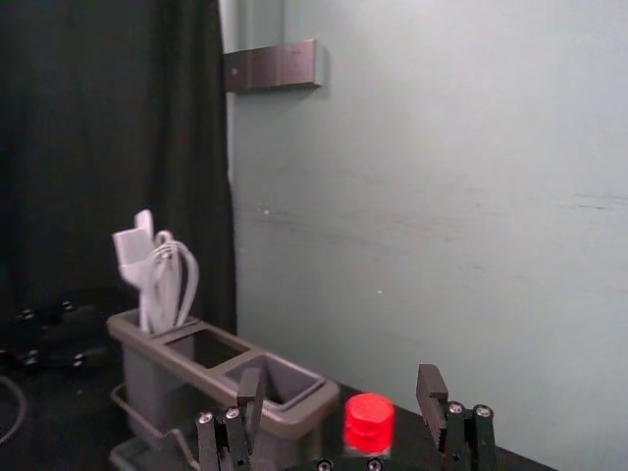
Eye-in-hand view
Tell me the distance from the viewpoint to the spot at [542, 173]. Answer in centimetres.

The camera is 62.6 cm from the spot at [542, 173].

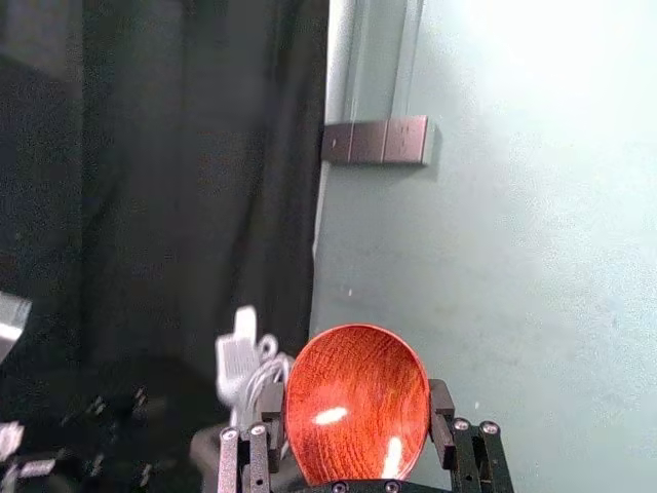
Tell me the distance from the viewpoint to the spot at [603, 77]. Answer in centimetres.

The camera is 60.4 cm from the spot at [603, 77].

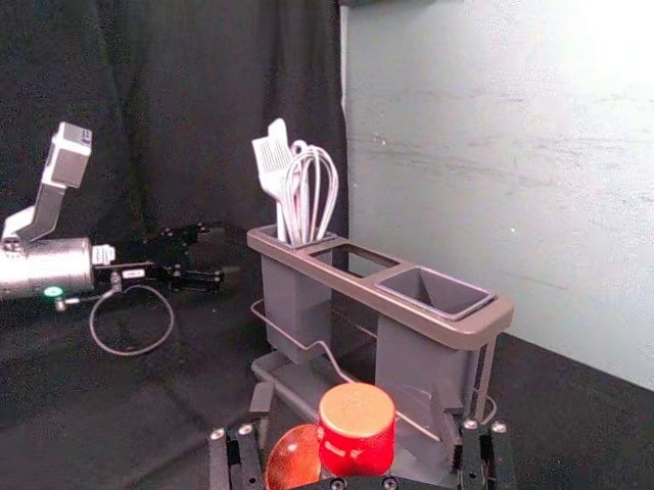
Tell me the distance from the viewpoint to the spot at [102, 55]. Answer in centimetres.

The camera is 71.3 cm from the spot at [102, 55].

